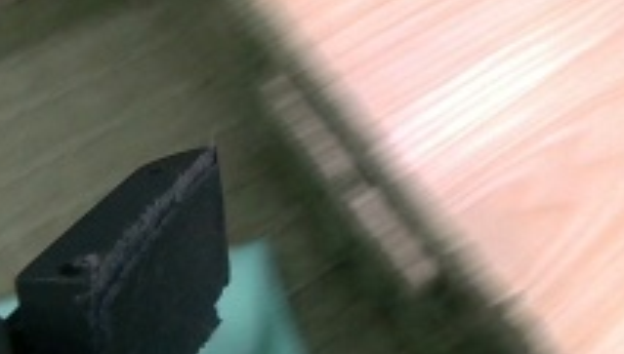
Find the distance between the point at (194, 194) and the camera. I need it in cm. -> about 8.9 centimetres
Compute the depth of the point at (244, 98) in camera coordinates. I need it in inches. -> about 10.1 inches
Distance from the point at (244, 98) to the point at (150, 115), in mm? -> about 50 millimetres
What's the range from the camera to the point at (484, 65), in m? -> about 0.295 metres
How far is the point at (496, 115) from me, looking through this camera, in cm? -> about 28.3 centimetres
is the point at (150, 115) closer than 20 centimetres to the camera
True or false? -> false
